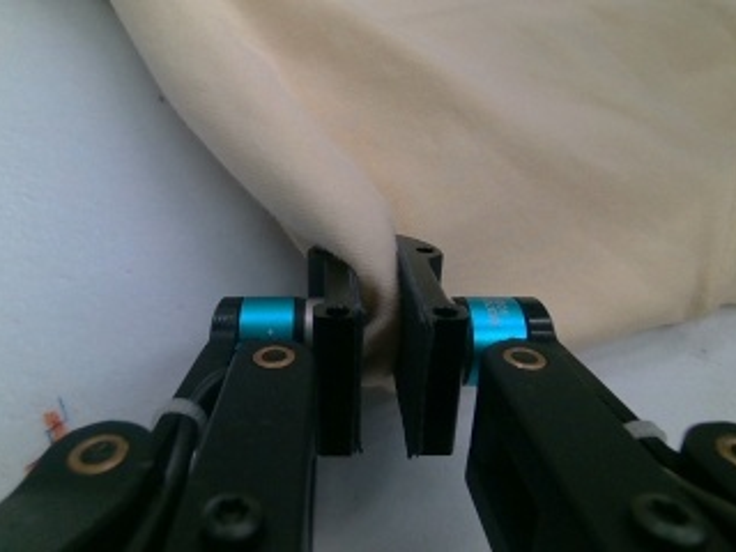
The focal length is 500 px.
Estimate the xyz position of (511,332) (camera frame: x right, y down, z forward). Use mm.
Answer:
(22, 9, 81)

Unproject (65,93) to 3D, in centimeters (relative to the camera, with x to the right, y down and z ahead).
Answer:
(-8.4, -5.1, 13.1)

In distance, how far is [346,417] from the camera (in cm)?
8.0

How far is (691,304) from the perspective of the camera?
119 millimetres

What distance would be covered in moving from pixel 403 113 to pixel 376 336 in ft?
0.25

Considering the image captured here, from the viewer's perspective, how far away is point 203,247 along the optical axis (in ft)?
0.38

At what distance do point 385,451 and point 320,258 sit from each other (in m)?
0.04

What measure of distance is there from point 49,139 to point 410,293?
0.342 feet

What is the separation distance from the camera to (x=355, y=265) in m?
0.09

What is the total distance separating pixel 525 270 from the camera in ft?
0.39

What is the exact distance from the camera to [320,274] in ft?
0.30

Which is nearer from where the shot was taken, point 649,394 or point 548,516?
point 548,516

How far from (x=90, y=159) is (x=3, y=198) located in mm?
22

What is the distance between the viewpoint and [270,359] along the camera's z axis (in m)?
0.07

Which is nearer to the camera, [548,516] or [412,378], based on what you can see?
[548,516]

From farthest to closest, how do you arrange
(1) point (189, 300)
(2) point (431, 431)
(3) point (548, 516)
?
(1) point (189, 300)
(2) point (431, 431)
(3) point (548, 516)

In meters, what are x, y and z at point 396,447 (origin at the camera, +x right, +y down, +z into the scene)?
(0.006, 0.035, 0.103)

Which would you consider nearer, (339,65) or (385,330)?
(385,330)

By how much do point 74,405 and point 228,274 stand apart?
4.2cm

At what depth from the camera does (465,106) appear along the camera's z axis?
0.14 meters

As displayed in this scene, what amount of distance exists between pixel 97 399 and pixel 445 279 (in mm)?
76

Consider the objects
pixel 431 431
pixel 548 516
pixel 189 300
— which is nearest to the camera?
pixel 548 516

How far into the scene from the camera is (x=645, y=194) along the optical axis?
0.14 meters
